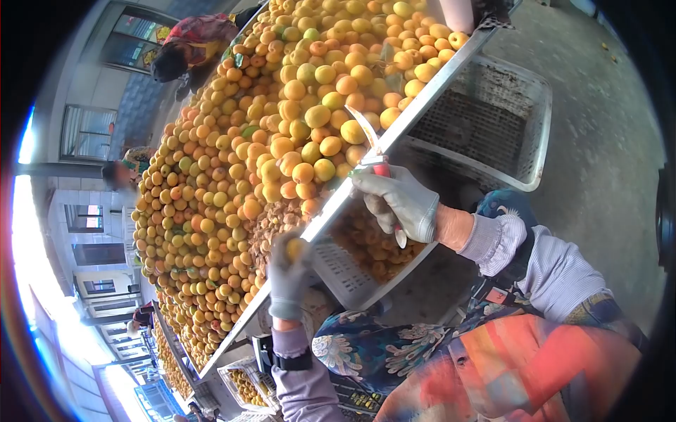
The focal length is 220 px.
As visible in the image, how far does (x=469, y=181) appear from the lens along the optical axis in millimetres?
679

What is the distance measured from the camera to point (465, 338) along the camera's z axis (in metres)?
0.255

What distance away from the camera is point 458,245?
0.769 feet

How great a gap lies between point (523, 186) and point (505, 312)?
0.925 feet

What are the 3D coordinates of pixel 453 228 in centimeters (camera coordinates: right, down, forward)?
(12.4, 1.3, 22.5)

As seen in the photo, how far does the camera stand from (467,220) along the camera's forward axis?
0.221m

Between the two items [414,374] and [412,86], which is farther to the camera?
[412,86]

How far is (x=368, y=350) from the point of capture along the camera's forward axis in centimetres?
38.0

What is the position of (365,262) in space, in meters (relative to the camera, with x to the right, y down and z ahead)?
(0.079, 0.168, 0.796)

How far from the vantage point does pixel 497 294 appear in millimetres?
219

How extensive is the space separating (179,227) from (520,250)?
0.791 meters

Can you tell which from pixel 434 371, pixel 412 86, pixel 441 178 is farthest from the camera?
pixel 441 178

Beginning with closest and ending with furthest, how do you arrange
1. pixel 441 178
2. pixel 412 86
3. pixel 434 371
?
pixel 434 371 < pixel 412 86 < pixel 441 178

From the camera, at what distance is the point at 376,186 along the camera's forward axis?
9.52 inches

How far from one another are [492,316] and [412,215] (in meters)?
0.275

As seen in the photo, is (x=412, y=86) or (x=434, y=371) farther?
(x=412, y=86)

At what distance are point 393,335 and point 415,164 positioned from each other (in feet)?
1.988

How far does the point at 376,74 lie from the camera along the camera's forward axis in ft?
1.176

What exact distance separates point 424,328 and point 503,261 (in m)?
0.338

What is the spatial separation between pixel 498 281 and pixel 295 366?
315mm

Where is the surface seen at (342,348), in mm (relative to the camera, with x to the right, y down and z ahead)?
(-4, 266, 384)

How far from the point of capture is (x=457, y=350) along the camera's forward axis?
0.241 metres
